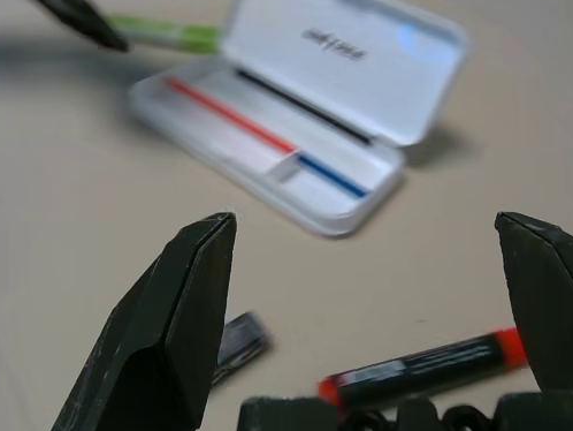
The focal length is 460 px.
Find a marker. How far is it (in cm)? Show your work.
Location: (460, 363)
Opposite edges: (416, 354), (426, 390)
Apparent size = sqrt((426 - 416)^2 + (390 - 354)^2) = 37 px
Physical size: about 1.6 cm
Distance from the camera = focal length * physical size / apparent size = 460 * 1.6 / 37 = 19.9 cm
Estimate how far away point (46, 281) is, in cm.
22.4
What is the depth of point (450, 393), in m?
0.21
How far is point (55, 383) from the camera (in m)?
0.19
